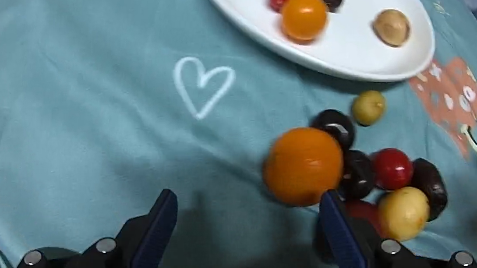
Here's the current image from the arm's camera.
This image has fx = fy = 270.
Question: Reading this image like a line of Arabic text, which would you reach first, the tan round fruit at (404, 209) or the orange at (304, 160)?
a: the orange
b: the tan round fruit
Answer: b

Question: Looking from the camera, on which side of the tan round fruit at (404, 209) would you fail to find the orange at (304, 160), right or left?
a: left
b: right
Answer: b

